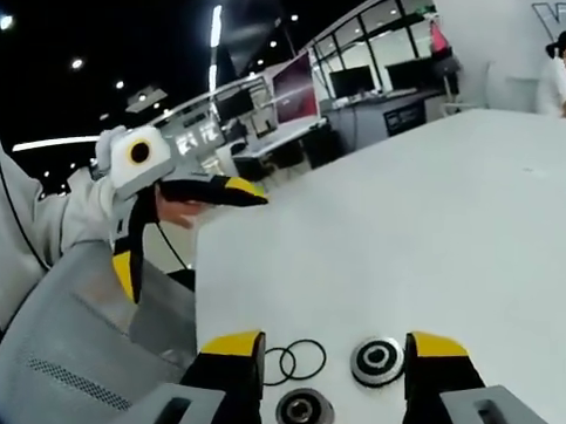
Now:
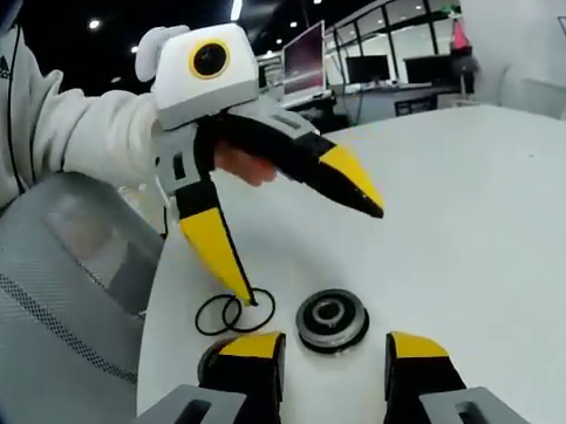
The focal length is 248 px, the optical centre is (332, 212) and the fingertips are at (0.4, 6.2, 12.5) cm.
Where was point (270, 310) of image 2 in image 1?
[322, 358]
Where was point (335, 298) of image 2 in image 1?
[380, 344]
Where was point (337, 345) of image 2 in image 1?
[385, 381]
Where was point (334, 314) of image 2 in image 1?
[381, 358]
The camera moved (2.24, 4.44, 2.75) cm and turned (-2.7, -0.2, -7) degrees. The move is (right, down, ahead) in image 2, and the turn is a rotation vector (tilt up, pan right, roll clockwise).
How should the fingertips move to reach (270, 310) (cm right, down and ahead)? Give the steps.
Same point in image 1: (322, 358)
Lens distortion: significant, but it mostly cancels in the depth
Corrected for the turn = (322, 358) rotated by (2.7, 0.2, 7) degrees = (307, 340)
Parallax in x = 307 - 270 = 37 px
Pixels from centre = 307 - 332 = -25 px
Depth = (focal length * move right - pixels from centre * move ahead) / parallax = (248 * 2.24 - (-25) * 2.75) / 37 = (555.52 - (-68.75)) / 37 = 624.27 / 37 = 16.9 cm
Right of the camera ≈ -4.6 cm
Down from the camera ≈ 7.3 cm
Offset = (right, down, depth) - fingertips = (-4.6, 7.3, 16.9) - (0.4, 6.2, 12.5) = (-5.0, 1.1, 4.4) cm
Would the fingertips close on that exact spot? no
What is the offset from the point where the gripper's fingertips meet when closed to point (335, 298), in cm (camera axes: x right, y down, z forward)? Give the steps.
Same point in image 1: (380, 344)
Lens distortion: too large to triangulate
Estimated depth ≈ 14.5 cm
Right of the camera ≈ 0.2 cm
Down from the camera ≈ 5.3 cm
Offset = (right, down, depth) - fingertips = (0.2, 5.3, 14.5) - (0.4, 6.2, 12.5) = (-0.2, -0.9, 2.0) cm
Would the fingertips close on that exact spot? no
